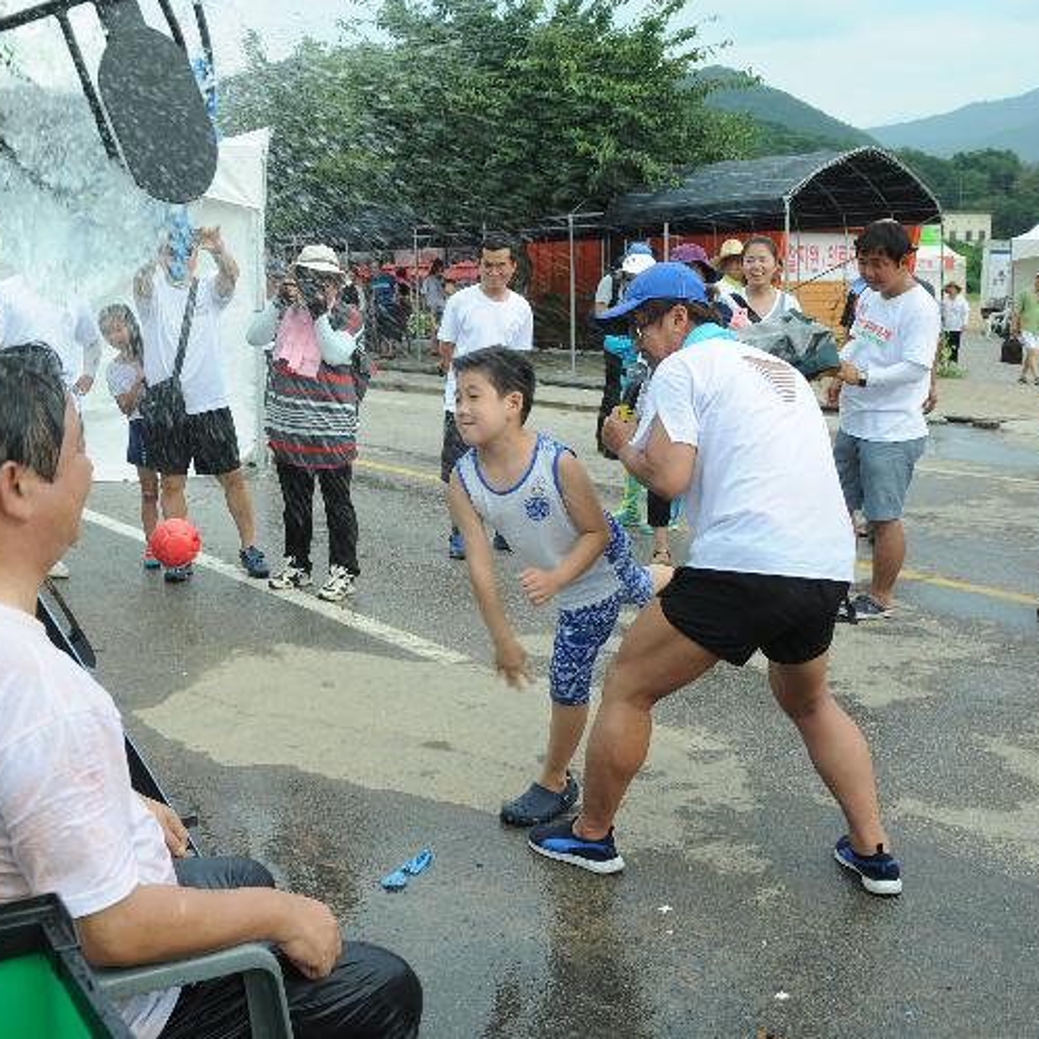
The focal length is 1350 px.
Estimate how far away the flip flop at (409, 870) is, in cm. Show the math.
Endpoints: (381, 889), (433, 853)
Physical size ≈ 18.2 cm
Size in pixels = √((433 − 381)² + (889 − 853)²) = 63 px
Depth = focal length × physical size ÷ size in pixels = 1350 × 18.2 ÷ 63 = 390.0 cm
